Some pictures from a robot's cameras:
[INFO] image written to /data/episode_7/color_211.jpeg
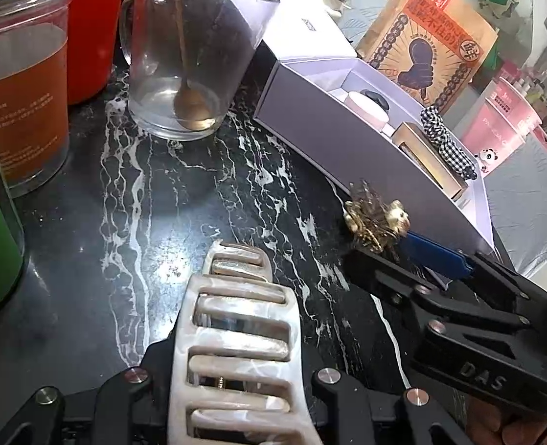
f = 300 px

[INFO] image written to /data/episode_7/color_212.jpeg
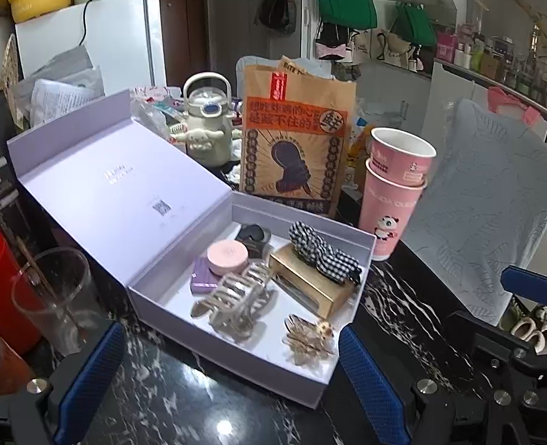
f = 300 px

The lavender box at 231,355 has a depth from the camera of twenty-five centimetres.
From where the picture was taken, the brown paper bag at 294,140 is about forty centimetres away.
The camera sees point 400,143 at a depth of thirty-eight centimetres.
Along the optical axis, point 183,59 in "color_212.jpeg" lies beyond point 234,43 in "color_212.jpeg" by fifty-five centimetres.
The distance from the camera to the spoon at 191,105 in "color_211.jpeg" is seventeen centimetres.
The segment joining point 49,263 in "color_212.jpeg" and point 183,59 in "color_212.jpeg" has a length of three hundred eighty-eight centimetres.
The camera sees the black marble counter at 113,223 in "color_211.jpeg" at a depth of fourteen centimetres.
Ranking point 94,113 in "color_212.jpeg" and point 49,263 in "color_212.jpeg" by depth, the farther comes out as point 94,113 in "color_212.jpeg".
